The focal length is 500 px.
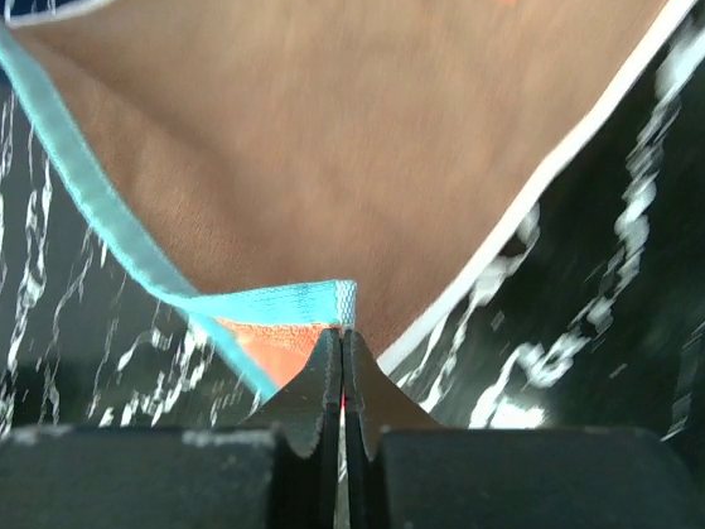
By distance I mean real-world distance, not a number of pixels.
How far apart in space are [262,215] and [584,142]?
13.7 cm

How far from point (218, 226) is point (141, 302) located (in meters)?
0.125

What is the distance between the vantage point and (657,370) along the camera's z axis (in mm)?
185

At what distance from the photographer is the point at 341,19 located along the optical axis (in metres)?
0.229

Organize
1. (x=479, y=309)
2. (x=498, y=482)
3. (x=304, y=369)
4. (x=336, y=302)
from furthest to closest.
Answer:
(x=479, y=309) → (x=336, y=302) → (x=304, y=369) → (x=498, y=482)

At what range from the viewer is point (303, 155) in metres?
0.227

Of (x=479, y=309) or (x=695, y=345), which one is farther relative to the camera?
(x=479, y=309)

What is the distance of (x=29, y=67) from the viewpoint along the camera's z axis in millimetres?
192

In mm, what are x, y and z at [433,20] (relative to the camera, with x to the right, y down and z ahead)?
(35, -106, 216)

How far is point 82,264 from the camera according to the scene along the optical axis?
32.6cm

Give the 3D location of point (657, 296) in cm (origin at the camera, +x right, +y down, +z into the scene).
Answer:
(11.5, 1.2, 18.5)

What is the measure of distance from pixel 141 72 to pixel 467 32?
0.154 m

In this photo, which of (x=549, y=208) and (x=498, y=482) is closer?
(x=498, y=482)

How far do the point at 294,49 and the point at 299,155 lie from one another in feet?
0.173

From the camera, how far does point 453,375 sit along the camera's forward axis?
0.218 m

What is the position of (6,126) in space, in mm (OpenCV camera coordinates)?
(-256, -102, 362)

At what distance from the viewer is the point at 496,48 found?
0.208 meters

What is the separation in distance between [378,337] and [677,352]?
0.114 metres

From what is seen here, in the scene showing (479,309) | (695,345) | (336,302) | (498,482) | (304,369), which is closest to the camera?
(498,482)

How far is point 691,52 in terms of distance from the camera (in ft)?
0.592

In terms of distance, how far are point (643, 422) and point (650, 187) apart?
8.9 cm

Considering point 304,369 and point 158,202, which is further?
point 158,202

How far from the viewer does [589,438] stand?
0.109 feet
